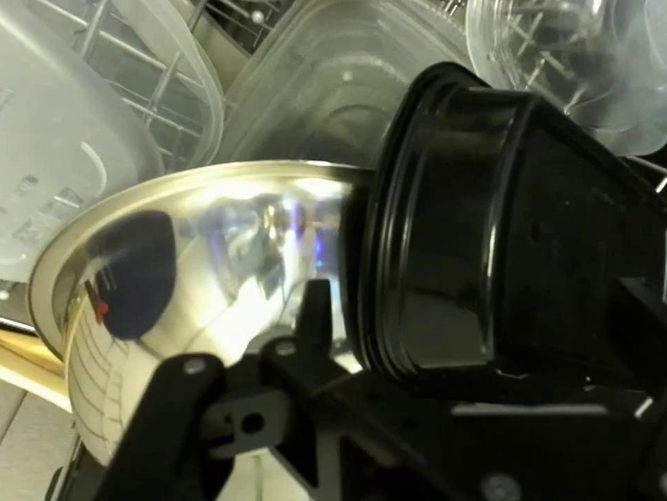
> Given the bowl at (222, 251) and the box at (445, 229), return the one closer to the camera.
The box sits closer.
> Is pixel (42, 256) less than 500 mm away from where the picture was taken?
yes
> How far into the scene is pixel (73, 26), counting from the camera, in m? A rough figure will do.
About 0.27 m from the camera.
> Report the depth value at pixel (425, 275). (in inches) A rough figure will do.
Maybe 7 in.
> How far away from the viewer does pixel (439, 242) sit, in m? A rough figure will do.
Pixel (439, 242) sits about 0.18 m away.
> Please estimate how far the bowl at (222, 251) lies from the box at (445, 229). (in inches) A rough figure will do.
Estimated: 4 in.
